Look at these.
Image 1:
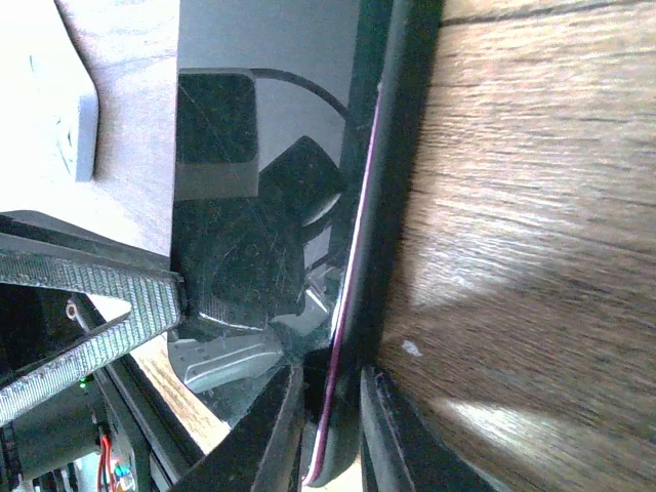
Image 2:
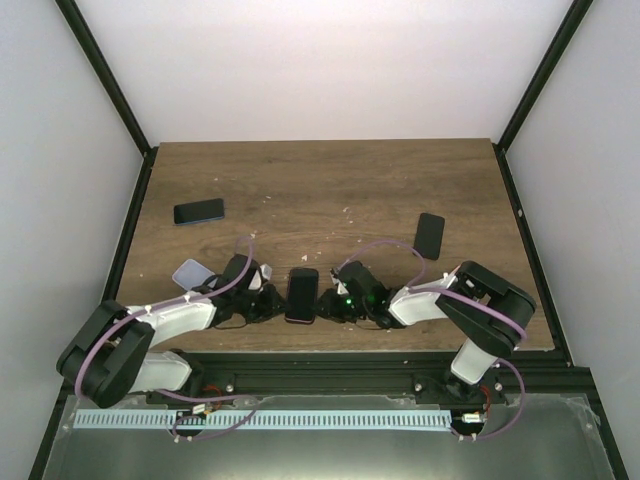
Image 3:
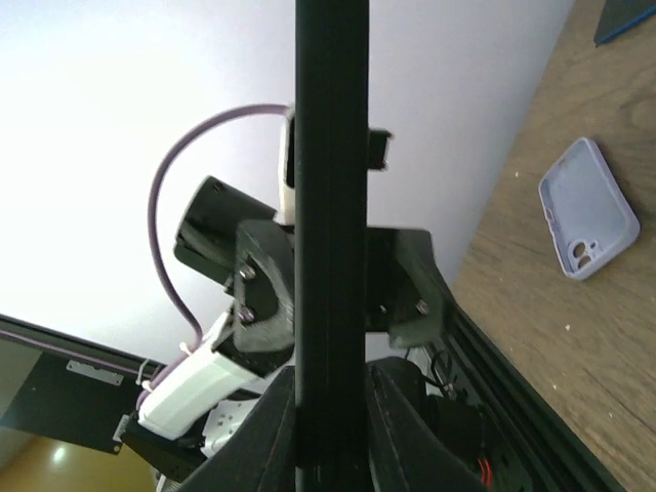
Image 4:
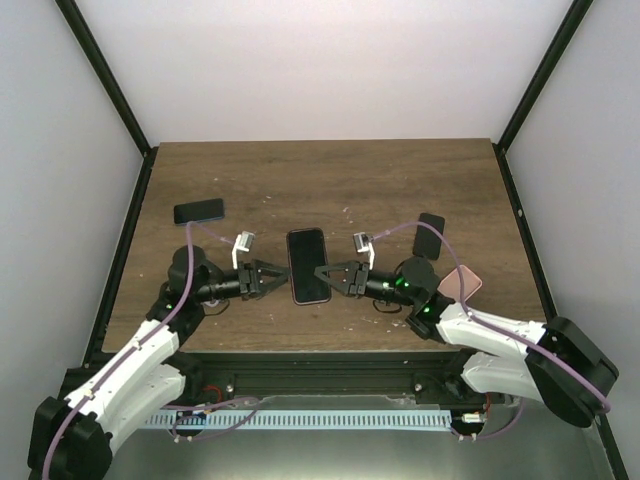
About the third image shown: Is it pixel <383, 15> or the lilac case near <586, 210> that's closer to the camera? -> The lilac case near <586, 210>
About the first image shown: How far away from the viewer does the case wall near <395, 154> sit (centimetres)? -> 7.6 centimetres
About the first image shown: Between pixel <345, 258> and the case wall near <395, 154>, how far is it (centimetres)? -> 2.3 centimetres
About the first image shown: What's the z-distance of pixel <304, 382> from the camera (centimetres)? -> 9.6 centimetres
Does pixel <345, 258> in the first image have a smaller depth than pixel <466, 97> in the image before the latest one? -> Yes
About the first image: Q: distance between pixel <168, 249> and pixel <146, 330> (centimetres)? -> 7.4 centimetres
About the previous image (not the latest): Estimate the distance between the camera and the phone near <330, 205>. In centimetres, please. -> 7.1 centimetres
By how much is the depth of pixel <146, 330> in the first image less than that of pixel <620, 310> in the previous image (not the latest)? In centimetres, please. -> 19.5 centimetres
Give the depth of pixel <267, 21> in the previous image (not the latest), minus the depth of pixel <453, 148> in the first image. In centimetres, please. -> 53.4 centimetres
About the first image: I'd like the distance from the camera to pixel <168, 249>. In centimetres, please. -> 18.9 centimetres
